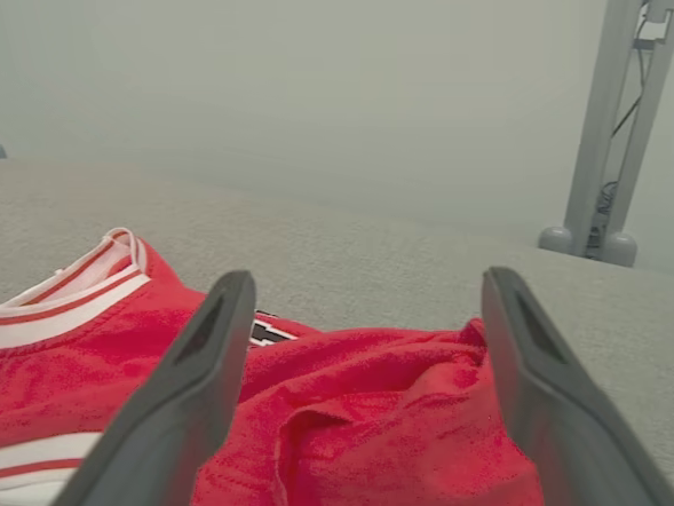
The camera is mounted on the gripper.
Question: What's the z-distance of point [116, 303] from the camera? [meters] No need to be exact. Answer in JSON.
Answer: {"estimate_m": 0.29}

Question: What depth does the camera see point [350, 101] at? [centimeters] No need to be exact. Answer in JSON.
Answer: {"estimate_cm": 74}

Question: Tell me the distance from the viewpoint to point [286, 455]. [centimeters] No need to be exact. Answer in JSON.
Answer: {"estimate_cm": 21}

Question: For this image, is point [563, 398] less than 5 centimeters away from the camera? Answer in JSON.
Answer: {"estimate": false}

